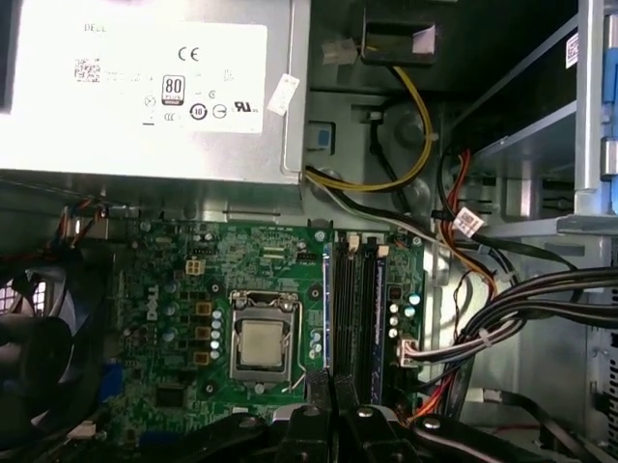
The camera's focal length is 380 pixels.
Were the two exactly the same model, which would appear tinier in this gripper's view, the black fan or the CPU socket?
the CPU socket
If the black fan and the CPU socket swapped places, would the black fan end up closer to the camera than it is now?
no
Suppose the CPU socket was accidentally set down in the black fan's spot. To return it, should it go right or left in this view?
right
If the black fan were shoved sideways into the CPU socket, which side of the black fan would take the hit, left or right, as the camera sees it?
right
